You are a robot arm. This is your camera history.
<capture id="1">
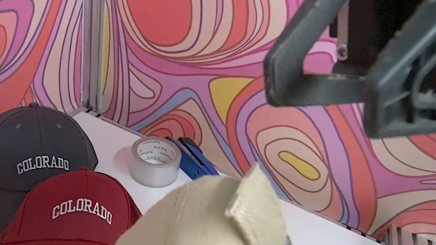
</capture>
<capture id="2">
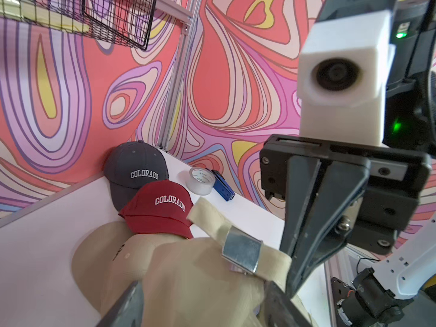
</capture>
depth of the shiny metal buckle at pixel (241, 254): 10.9cm
